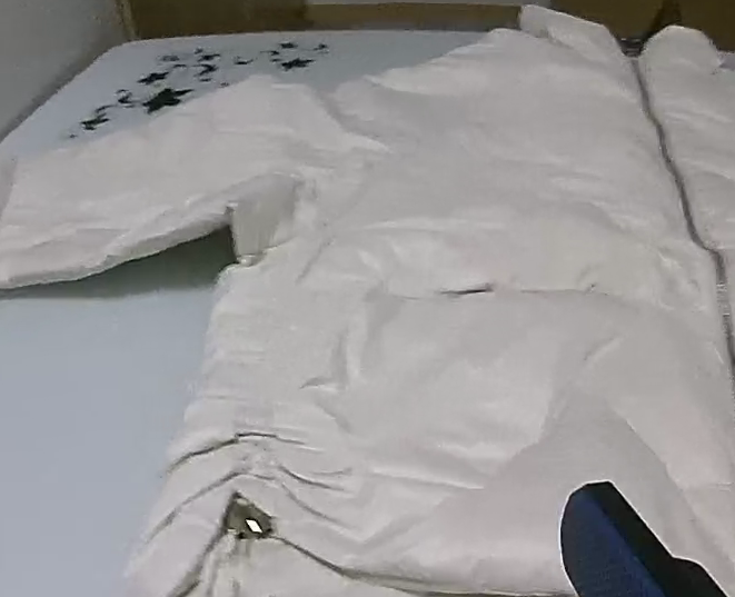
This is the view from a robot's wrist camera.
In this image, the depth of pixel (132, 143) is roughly 0.61m.
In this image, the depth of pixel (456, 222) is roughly 0.43m.
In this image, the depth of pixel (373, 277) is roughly 0.41m.
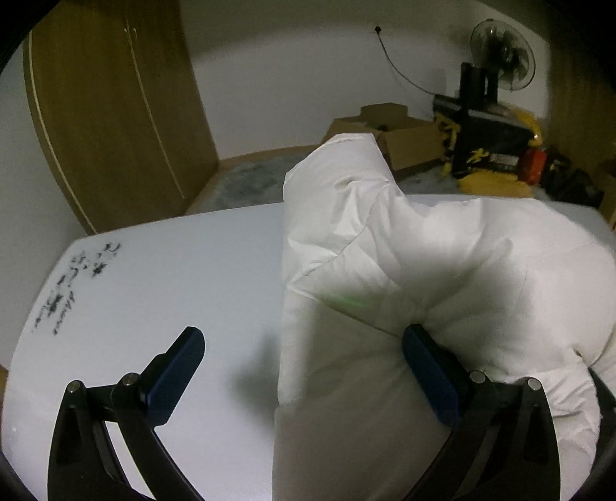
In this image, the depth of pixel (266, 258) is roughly 0.27m.
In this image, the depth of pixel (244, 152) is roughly 1.43m.
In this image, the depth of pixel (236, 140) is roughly 1.37m.
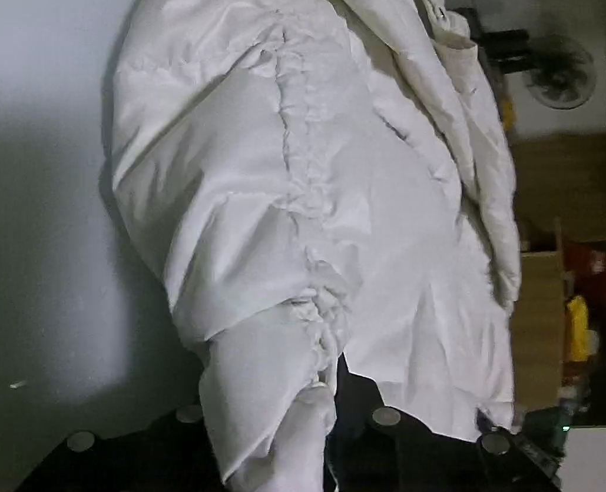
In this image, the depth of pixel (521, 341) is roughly 1.62m.
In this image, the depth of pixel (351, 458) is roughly 0.07m.
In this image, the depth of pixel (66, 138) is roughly 0.10m.
